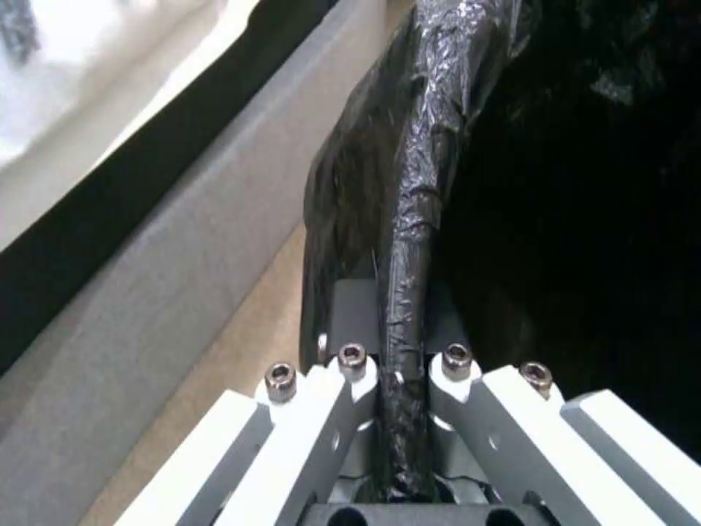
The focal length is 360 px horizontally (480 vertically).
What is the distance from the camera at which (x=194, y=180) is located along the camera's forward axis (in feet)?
1.263

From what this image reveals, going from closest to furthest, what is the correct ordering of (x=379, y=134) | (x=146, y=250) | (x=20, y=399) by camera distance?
(x=379, y=134), (x=20, y=399), (x=146, y=250)

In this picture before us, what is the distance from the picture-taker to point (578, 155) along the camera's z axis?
0.616 ft

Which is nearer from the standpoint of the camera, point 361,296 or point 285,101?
point 361,296

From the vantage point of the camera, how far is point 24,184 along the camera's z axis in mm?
202

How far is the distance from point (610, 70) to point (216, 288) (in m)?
0.423

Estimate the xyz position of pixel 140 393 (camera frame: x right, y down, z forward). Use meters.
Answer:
(-0.237, 0.107, 0.400)

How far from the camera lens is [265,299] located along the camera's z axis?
517mm

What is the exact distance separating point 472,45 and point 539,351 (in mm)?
169

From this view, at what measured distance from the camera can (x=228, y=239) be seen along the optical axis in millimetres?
452

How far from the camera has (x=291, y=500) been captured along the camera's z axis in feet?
0.211

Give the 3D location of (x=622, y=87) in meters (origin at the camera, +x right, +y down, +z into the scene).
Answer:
(0.125, -0.062, 0.164)

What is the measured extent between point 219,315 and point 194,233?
0.355 feet

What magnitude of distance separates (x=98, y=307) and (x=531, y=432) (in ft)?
1.215

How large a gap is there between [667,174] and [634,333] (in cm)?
6.6

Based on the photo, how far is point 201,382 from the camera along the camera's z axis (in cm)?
45.8

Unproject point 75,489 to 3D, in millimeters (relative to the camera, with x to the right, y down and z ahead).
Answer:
(-278, 169, 359)

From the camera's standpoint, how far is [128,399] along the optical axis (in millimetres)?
387

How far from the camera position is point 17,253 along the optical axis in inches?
9.72

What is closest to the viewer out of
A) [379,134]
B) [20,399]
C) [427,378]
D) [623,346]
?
[427,378]

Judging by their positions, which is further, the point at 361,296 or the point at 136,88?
the point at 136,88

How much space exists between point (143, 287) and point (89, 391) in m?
0.087

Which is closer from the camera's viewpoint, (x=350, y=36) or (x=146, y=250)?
(x=146, y=250)
